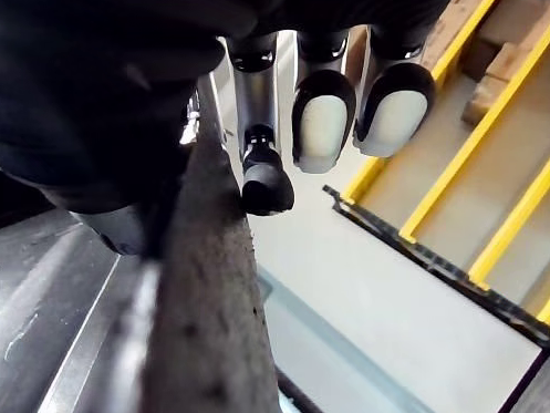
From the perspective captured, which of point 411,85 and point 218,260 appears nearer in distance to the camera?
point 218,260

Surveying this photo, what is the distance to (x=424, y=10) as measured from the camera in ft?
0.224

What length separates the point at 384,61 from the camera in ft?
0.322

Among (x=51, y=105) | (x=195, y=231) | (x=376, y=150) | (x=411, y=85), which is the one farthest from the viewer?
(x=376, y=150)

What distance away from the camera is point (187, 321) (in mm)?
60

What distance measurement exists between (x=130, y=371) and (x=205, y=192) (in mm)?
44

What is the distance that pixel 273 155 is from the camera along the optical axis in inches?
5.15

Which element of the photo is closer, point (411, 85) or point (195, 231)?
point (195, 231)

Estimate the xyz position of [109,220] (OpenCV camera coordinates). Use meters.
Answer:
(-0.038, 0.003, 0.074)

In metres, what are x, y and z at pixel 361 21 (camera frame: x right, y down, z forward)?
(0.018, -0.039, 0.070)

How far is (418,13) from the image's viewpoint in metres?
0.069

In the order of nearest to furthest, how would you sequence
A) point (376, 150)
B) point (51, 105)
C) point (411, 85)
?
point (51, 105) → point (411, 85) → point (376, 150)

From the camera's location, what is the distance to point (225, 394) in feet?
0.208

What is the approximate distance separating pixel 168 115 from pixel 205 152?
1.28 inches

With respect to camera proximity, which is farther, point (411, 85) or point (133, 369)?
point (411, 85)

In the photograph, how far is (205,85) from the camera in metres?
0.113

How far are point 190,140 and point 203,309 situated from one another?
1.70 inches

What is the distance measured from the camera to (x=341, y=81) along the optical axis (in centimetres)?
10.9

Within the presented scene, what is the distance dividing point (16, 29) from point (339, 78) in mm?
91

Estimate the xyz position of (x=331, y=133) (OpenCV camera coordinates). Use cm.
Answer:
(2.0, -2.6, 11.9)

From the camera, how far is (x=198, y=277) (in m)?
0.067
